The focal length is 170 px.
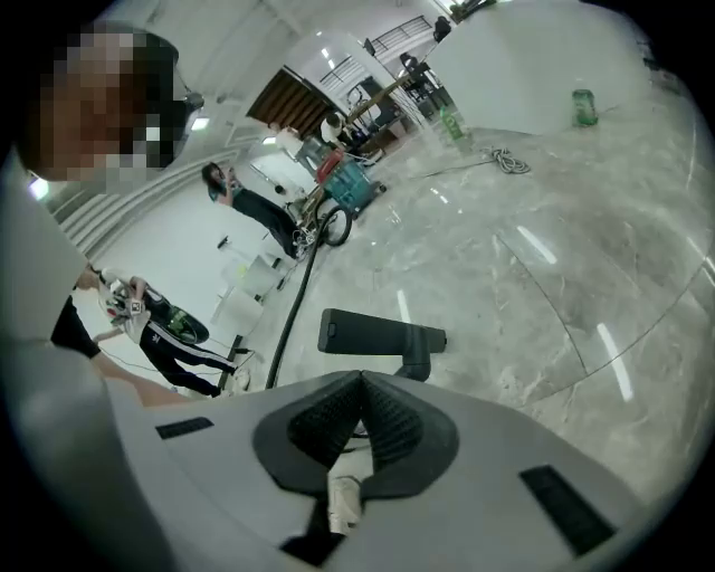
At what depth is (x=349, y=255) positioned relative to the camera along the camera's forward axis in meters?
0.874

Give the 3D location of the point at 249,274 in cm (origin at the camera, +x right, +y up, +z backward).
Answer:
(-151.1, 20.0, -201.6)

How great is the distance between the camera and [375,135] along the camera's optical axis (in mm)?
2404

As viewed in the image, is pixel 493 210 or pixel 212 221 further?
pixel 212 221

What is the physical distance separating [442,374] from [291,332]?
2.712 feet

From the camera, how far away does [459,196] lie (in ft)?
1.690

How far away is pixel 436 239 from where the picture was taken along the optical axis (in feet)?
1.612

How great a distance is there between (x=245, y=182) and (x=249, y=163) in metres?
0.907

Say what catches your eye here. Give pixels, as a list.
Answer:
- nozzle (380, 334)

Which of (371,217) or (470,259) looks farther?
(371,217)

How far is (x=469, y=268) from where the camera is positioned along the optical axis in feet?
1.187

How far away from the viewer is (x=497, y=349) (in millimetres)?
240

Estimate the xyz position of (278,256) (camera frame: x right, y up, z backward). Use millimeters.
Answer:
(-1580, 622, -2973)

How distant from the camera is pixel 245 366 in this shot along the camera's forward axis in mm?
1212

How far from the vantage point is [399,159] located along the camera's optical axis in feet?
4.443

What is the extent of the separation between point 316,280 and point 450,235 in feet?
2.562

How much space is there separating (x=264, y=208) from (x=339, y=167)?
3.732 feet

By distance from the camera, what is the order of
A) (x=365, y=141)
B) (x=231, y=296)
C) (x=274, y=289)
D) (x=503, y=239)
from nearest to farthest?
(x=503, y=239) < (x=231, y=296) < (x=274, y=289) < (x=365, y=141)
